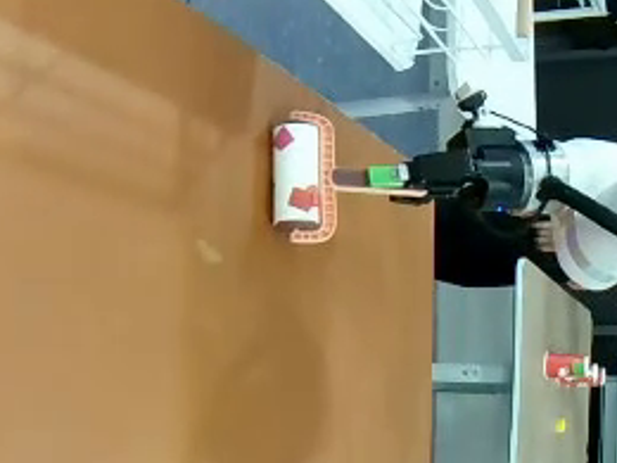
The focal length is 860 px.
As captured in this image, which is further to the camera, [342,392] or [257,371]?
[342,392]

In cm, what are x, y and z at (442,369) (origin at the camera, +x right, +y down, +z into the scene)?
(35.6, 36.2, 224.5)

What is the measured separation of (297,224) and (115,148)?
26.1 centimetres

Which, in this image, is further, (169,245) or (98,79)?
(169,245)

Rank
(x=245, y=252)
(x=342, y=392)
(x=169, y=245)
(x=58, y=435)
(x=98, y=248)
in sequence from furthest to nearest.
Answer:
(x=342, y=392)
(x=245, y=252)
(x=169, y=245)
(x=98, y=248)
(x=58, y=435)

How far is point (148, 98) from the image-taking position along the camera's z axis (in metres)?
0.670

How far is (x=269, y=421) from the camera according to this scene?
2.693 feet

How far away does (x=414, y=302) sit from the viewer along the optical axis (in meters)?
1.206

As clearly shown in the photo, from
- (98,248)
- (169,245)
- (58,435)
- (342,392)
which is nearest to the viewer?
(58,435)

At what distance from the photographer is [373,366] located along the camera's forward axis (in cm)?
106.8

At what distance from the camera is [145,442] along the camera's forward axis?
0.644m

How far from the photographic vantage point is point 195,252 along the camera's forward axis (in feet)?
2.369

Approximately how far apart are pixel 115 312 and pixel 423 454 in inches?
28.03

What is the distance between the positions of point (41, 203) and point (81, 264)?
58mm

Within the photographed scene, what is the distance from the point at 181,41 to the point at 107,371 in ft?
0.931

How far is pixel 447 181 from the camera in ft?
2.798

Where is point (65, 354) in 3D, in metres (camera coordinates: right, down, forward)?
(-0.167, 0.081, 0.569)

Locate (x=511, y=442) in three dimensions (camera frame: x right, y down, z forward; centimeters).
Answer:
(52.2, 53.6, 212.0)

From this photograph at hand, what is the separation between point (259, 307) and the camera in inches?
32.05

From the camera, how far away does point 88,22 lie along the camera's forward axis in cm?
60.5

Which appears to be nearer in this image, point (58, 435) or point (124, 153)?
point (58, 435)

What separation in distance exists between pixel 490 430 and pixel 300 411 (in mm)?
1443

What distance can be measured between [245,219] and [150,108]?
167 millimetres
